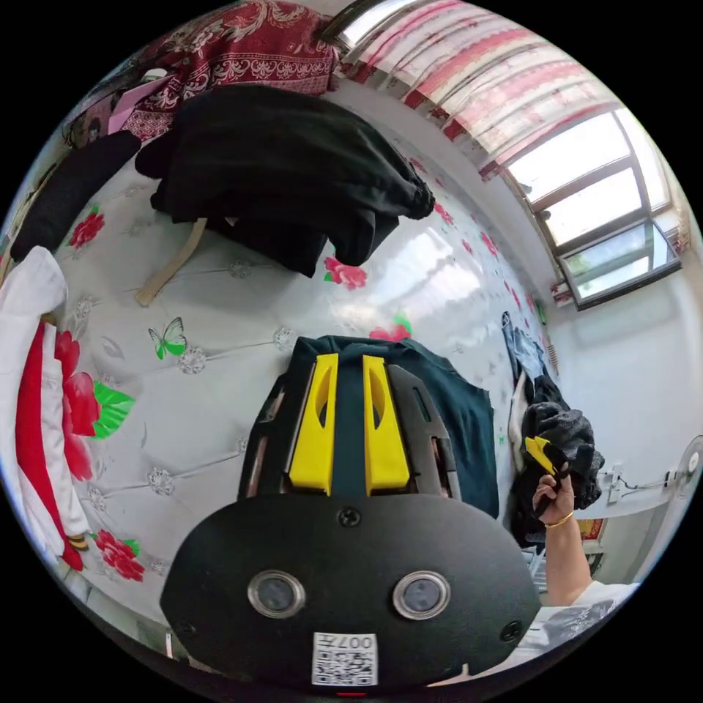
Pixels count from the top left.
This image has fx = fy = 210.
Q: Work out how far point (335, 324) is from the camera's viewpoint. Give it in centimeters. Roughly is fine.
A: 33 cm
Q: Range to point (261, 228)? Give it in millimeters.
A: 242 mm
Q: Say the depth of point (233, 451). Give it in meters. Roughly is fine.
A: 0.21 m
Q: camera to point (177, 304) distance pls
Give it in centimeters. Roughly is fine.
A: 21 cm
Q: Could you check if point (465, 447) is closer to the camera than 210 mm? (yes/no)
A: No
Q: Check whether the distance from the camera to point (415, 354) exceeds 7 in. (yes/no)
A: Yes
